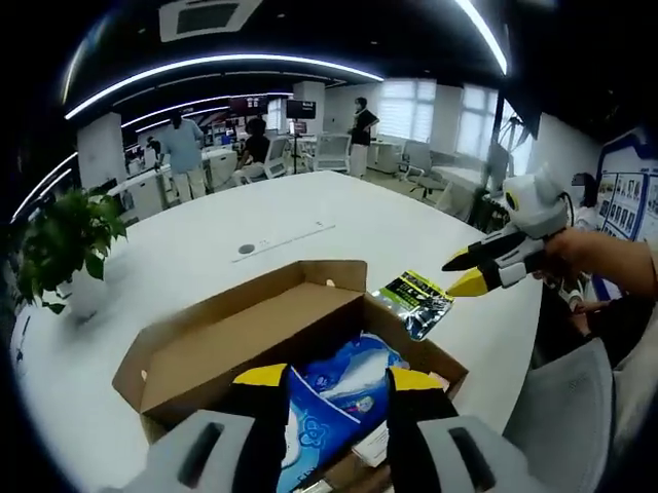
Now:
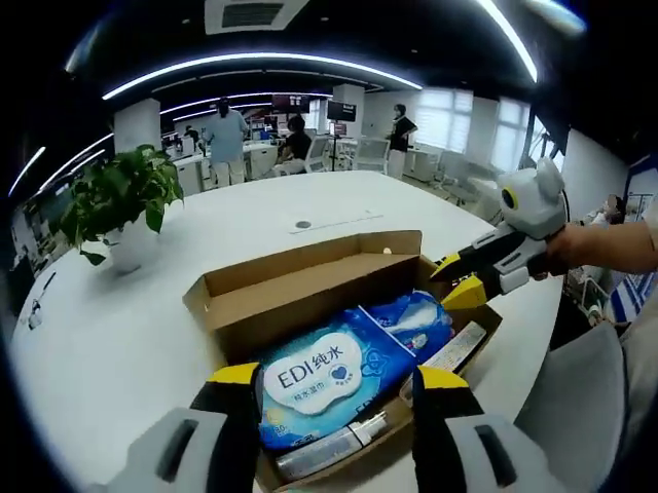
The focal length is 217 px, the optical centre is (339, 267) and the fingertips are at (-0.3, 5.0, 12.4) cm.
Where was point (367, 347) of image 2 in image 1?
[304, 415]
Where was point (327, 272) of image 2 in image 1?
[265, 319]
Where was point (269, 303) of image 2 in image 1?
[205, 370]
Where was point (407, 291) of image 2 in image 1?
[353, 336]
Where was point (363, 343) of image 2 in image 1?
[300, 410]
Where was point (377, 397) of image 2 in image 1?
[319, 468]
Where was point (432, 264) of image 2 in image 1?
[378, 304]
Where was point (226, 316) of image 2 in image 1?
[158, 391]
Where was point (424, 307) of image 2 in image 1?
[372, 356]
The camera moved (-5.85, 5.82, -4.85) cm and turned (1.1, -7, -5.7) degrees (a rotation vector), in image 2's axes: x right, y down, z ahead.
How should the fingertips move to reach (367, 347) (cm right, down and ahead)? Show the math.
In image 1: (304, 415)
Lens distortion: too large to triangulate
Depth ≈ 22.7 cm
Right of the camera ≈ 3.2 cm
Down from the camera ≈ 8.9 cm
Offset = (right, down, depth) - fingertips = (3.2, 8.9, 22.7) - (-0.3, 5.0, 12.4) = (3.5, 3.9, 10.3) cm
If I closed now, would that point be between the fingertips? no
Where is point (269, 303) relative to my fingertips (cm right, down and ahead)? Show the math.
In image 1: (205, 370)
Lens distortion: too large to triangulate
Depth ≈ 21.9 cm
Right of the camera ≈ -7.3 cm
Down from the camera ≈ 3.8 cm
Offset = (right, down, depth) - fingertips = (-7.3, 3.8, 21.9) - (-0.3, 5.0, 12.4) = (-7.0, -1.2, 9.5) cm
If I closed now, would that point be between the fingertips? no
